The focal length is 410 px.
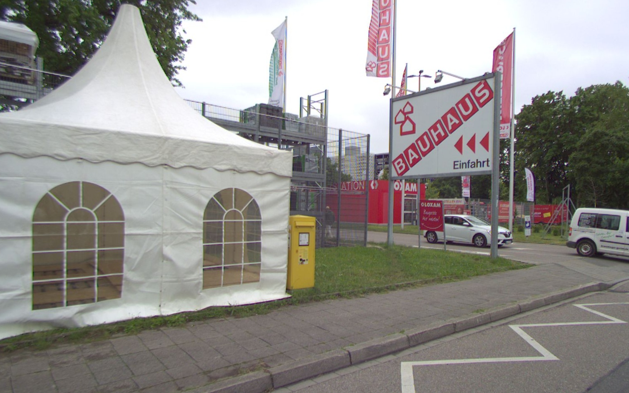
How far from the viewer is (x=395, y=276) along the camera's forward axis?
903cm

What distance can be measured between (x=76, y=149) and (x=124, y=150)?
0.53m

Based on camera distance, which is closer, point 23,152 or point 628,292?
point 23,152

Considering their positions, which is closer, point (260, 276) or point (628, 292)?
point (260, 276)

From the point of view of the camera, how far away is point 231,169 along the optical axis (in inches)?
246

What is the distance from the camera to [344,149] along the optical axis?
47.5 feet

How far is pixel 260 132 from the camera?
12963 mm

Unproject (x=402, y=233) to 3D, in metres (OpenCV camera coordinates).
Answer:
(6.09, 2.42, 28.33)

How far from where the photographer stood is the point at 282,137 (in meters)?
13.4

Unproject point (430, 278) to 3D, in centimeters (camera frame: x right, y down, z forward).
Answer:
(253, 171, 892)

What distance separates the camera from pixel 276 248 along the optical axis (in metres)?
6.71

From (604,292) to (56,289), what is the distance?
10.5m

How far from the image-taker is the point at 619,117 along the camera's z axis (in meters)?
50.6

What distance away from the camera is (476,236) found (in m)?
18.8

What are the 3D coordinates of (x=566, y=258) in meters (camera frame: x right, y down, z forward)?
(8.65, 2.04, 13.93)

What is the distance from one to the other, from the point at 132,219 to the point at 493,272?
28.0ft

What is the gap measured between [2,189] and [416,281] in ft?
23.2

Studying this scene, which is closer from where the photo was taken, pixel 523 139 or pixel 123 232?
pixel 123 232

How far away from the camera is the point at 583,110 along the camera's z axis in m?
62.3

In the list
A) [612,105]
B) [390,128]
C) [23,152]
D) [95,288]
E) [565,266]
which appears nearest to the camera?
[23,152]

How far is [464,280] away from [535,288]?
1.42 m

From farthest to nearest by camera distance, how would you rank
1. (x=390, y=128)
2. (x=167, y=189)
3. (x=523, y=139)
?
(x=523, y=139), (x=390, y=128), (x=167, y=189)

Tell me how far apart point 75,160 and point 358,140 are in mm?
11223
